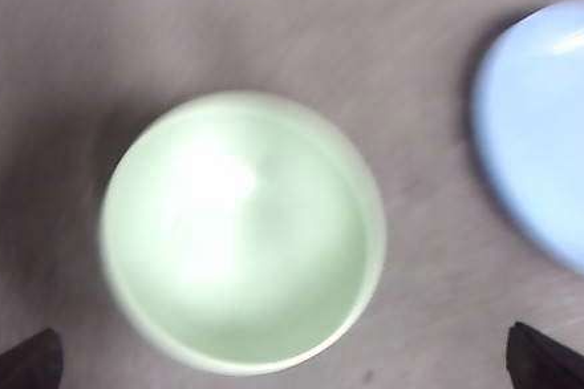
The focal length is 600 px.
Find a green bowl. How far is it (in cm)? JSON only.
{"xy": [243, 230], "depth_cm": 34.3}
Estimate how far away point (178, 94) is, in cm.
36.2
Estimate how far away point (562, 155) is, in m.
0.411
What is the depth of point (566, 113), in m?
0.423
